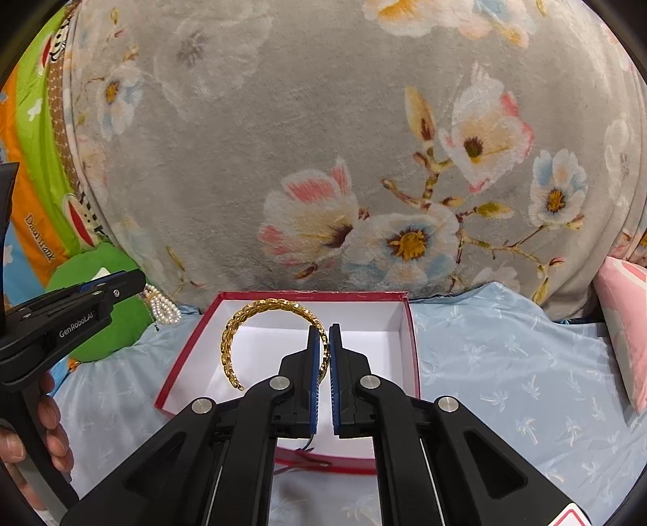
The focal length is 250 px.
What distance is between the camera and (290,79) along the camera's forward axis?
0.260m

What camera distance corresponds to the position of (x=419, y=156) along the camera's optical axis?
0.316m

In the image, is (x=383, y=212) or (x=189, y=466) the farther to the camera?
(x=383, y=212)

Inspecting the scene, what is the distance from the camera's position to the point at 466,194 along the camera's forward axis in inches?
13.40

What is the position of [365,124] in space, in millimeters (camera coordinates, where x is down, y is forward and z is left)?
(-201, 298, -55)

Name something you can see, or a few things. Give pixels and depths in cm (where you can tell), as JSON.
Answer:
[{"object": "pink pillow", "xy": [623, 316]}, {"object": "pearls", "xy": [163, 307], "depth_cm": 18.7}, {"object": "gold chain bangle", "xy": [258, 308]}, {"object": "light blue bedspread", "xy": [505, 364], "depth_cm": 32.7}]

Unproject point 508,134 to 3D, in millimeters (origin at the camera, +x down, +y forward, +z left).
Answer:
(-210, 265, -281)

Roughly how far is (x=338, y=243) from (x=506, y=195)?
310mm

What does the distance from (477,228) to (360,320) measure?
0.263 m

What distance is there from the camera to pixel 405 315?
0.363m

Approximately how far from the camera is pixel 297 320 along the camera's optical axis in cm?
44.0

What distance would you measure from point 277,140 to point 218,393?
0.403 metres

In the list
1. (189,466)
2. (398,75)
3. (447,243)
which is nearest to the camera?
(189,466)

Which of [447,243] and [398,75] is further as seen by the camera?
[447,243]

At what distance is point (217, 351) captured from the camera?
0.408m

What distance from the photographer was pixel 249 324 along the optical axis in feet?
1.539

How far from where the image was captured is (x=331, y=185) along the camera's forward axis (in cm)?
35.9

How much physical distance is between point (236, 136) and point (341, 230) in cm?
22.6
